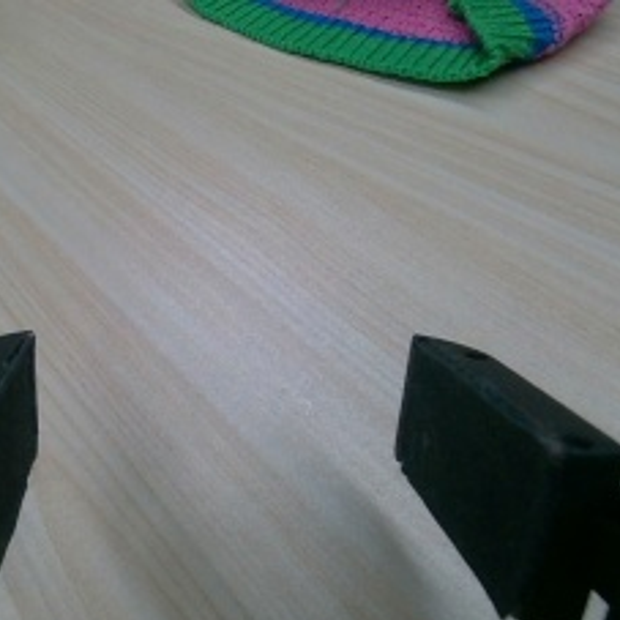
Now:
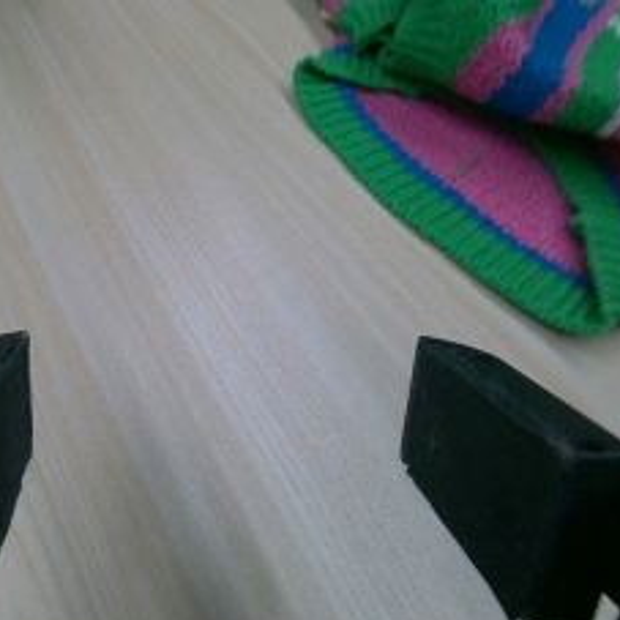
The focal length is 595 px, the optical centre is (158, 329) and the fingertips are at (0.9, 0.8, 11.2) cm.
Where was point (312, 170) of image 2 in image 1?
[211, 45]
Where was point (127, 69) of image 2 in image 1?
[33, 25]
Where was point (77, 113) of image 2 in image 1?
out of view
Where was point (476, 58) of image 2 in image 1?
out of view
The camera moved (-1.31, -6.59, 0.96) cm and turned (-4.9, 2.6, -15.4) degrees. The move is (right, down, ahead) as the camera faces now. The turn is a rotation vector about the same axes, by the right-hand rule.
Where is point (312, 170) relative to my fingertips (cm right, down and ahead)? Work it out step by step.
In image 1: (211, 45)
Lens distortion: small
Corrected for the turn = (211, 45) rotated by (4.9, -2.6, 15.4) degrees = (269, 4)
Shift in y = 4 - 170 = -166 px
Pixels from centre = 4 - 329 = -325 px
Depth = (focal length * move down - pixels from centre * move ahead) / shift = (595 * (-6.59) - (-325) * 0.96) / (-166) = (-3921.05 - (-312)) / (-166) = -3609.05 / (-166) = 21.7 cm
Right of the camera = (x - centre x) * depth / focal length = (312 - 158) * 21.7 / 595 = 5.6 cm
Down from the camera = (y - centre y) * depth / focal length = (170 - 329) * 21.7 / 595 = -5.8 cm
Offset = (right, down, depth) - fingertips = (5.6, -5.8, 21.7) - (0.9, 0.8, 11.2) = (4.7, -6.6, 10.5) cm
Would closing now pinch that exact spot? no
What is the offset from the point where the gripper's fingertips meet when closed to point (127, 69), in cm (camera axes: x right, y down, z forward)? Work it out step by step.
In image 1: (33, 25)
Lens distortion: small
Corrected for the turn = (33, 25) rotated by (4.9, -2.6, 15.4) degrees = (95, -72)
Shift in y = -72 - 69 = -141 px
Pixels from centre = -72 - 329 = -401 px
Depth = (focal length * move down - pixels from centre * move ahead) / shift = (595 * (-6.59) - (-401) * 0.96) / (-141) = (-3921.05 - (-384.96)) / (-141) = -3536.09 / (-141) = 25.1 cm
Right of the camera = (x - centre x) * depth / focal length = (127 - 158) * 25.1 / 595 = -1.3 cm
Down from the camera = (y - centre y) * depth / focal length = (69 - 329) * 25.1 / 595 = -11.0 cm
Offset = (right, down, depth) - fingertips = (-1.3, -11.0, 25.1) - (0.9, 0.8, 11.2) = (-2.2, -11.8, 13.9) cm
Would closing now pinch that exact spot? no
